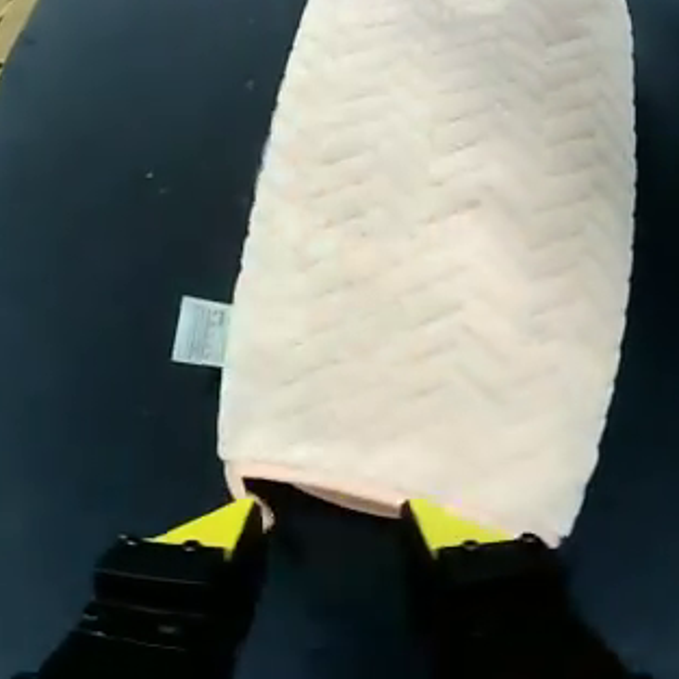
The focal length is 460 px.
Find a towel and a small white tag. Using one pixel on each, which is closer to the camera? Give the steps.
Towel: at (432, 287), depth ≈ 18.1 cm
Small white tag: at (202, 328), depth ≈ 21.0 cm
Compare the depths: 18.1 < 21.0
Answer: towel
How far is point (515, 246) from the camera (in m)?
0.179
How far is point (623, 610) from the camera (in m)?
0.192
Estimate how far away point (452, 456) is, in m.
0.173
